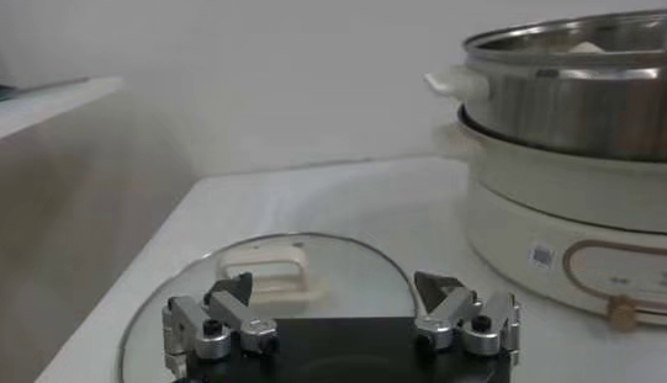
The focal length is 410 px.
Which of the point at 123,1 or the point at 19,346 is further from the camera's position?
the point at 19,346

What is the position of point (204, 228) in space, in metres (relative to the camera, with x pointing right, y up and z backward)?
(-0.188, -0.053, -0.578)

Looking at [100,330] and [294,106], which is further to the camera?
[294,106]

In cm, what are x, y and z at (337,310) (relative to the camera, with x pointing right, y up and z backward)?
(0.3, -11.4, -39.1)

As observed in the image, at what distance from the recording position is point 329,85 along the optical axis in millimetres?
697

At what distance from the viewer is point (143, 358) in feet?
1.164

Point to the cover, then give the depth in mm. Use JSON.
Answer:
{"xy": [265, 275], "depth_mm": 382}

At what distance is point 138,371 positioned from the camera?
13.45 inches

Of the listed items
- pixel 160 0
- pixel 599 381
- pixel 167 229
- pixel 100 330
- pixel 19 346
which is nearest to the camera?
pixel 599 381

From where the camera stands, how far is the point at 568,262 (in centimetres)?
34.0

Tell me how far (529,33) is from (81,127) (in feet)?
2.449

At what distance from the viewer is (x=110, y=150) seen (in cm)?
75.0

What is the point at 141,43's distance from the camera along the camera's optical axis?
672 mm

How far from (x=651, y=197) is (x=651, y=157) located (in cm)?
3.1

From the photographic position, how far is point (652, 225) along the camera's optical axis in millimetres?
298

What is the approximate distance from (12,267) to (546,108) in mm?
1053

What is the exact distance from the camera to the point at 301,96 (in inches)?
27.74

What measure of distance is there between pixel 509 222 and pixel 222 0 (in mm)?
548
